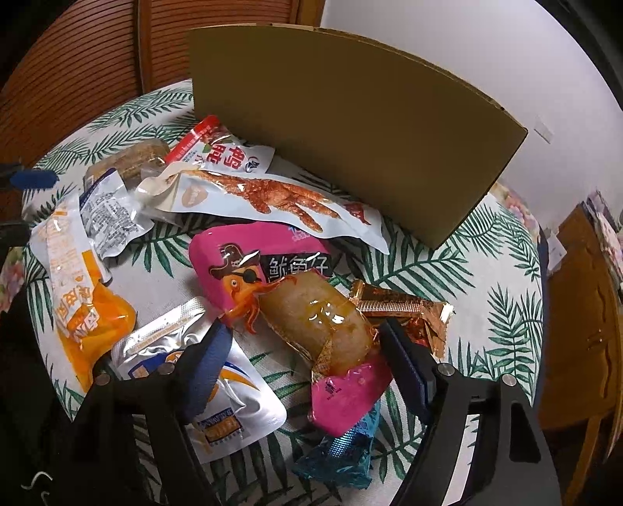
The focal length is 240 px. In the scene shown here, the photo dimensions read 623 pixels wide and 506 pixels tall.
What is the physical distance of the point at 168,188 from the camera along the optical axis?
0.451 ft

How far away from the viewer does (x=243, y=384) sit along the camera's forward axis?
3.94 inches

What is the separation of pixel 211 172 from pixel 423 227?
16.2 cm

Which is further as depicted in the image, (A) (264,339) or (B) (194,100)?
(B) (194,100)

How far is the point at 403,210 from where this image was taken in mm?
170

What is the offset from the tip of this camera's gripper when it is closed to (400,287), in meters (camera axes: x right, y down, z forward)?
(0.064, -0.017, 0.024)

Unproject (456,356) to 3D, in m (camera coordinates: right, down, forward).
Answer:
(0.103, 0.067, 0.130)

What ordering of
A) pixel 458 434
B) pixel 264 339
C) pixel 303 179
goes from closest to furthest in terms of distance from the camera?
1. pixel 458 434
2. pixel 264 339
3. pixel 303 179

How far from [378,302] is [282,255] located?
0.187 feet

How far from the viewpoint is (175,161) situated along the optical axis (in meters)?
0.17

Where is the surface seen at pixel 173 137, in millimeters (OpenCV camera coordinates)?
(-147, -135, 214)

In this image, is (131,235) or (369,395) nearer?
(369,395)

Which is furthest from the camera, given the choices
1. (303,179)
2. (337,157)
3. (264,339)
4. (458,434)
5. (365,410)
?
(303,179)

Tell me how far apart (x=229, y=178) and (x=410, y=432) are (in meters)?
0.20

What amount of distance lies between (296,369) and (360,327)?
42 mm

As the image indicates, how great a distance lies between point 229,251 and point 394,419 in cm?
12.7

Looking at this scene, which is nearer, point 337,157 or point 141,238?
point 141,238

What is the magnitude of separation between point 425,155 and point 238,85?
0.555 feet

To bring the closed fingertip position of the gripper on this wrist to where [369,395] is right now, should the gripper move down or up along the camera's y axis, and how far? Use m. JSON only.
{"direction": "down", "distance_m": 0.021}

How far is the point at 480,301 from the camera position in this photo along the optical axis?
158 millimetres

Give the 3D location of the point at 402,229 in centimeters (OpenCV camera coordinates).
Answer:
(7.9, -2.3, 18.3)

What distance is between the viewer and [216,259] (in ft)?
0.35

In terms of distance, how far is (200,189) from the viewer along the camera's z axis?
141mm

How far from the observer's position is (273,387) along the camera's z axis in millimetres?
109

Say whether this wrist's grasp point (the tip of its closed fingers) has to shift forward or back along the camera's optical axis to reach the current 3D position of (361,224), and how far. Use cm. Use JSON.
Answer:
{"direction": "forward", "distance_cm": 2.4}

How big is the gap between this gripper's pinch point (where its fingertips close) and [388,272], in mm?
69

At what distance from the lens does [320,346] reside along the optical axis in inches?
3.79
